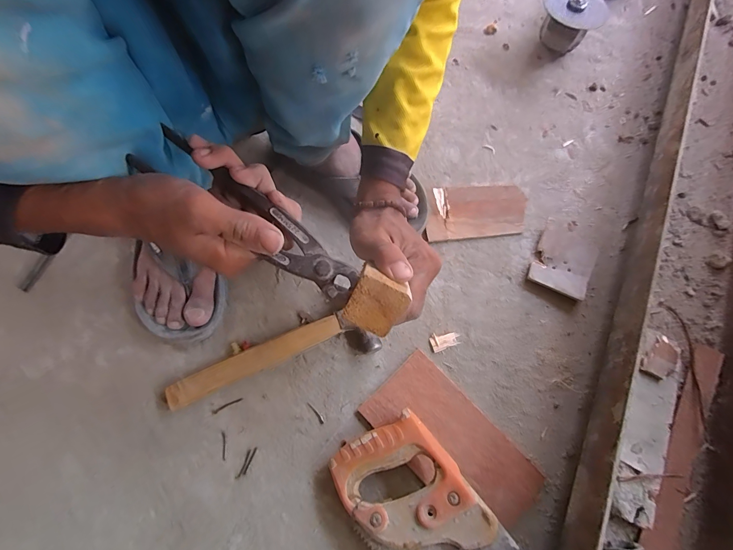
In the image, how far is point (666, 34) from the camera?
0.636 meters

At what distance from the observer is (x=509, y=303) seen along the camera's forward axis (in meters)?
0.454

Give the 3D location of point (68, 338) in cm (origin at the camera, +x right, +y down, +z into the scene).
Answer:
(-37.3, 8.0, 43.9)

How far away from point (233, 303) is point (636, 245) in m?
0.523

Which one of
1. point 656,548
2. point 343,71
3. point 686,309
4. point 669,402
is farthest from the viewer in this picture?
point 686,309

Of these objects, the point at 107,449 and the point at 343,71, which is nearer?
the point at 343,71

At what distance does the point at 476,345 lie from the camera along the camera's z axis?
435mm

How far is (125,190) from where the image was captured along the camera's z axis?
22.9 cm

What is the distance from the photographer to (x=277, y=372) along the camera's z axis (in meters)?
0.423

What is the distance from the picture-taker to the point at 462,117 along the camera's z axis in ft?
1.879

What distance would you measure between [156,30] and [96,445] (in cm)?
42.2

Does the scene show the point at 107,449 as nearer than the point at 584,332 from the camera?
Yes

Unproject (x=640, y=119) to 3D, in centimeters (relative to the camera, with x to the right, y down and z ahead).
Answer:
(45.1, -25.5, 56.8)

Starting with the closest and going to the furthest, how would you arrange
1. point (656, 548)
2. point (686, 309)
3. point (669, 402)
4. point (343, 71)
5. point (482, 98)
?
1. point (343, 71)
2. point (656, 548)
3. point (669, 402)
4. point (686, 309)
5. point (482, 98)

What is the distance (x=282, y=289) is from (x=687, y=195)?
0.560 meters

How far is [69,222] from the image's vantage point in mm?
229

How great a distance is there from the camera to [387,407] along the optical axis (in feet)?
1.323

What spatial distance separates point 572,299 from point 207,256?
0.437m

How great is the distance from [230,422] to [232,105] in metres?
0.341

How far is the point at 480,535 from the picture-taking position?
30.9 cm

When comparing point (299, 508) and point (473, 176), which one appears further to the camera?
point (473, 176)

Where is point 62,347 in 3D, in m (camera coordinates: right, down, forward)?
(-0.378, 0.090, 0.435)

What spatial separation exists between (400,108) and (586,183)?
37.3 centimetres
